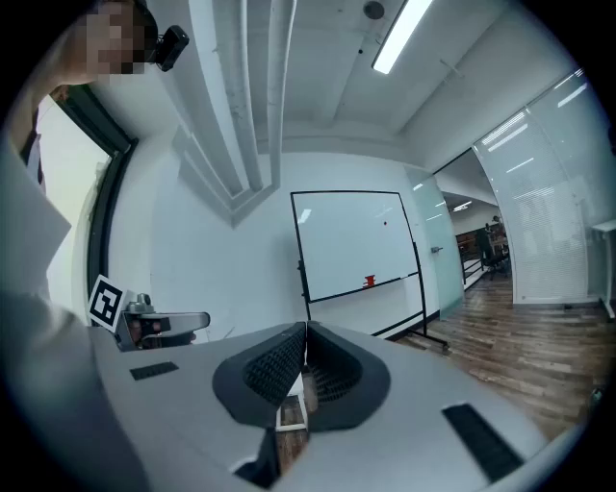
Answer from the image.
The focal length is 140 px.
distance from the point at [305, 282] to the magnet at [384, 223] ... 0.95 m.
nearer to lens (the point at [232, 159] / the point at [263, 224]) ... The point at [232, 159].
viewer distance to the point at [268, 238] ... 1.41 m.
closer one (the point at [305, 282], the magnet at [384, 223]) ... The point at [305, 282].
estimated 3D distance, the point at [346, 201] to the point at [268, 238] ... 0.84 m.
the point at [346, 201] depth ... 1.28 m.
